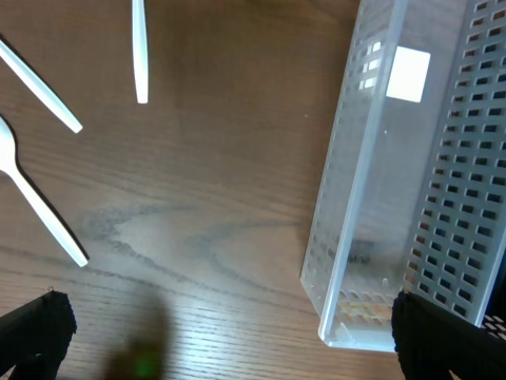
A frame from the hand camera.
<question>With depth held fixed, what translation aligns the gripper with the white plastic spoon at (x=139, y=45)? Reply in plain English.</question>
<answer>0.074 m to the left and 0.055 m up in the gripper's frame.</answer>
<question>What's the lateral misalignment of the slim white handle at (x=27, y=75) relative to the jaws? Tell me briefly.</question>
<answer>Something like 0.163 m to the left.</answer>
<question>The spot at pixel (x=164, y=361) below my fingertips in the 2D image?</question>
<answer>Yes.</answer>
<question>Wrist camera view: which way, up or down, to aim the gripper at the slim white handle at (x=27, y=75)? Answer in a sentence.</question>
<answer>Head up to aim at the slim white handle at (x=27, y=75).</answer>
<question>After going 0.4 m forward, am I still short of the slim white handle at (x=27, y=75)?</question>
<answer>no</answer>
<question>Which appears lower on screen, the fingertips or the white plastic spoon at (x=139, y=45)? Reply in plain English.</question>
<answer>The fingertips are lower in the image.</answer>
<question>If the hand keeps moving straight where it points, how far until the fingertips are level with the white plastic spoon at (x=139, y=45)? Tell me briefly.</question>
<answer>0.238 m from the fingertips.</answer>
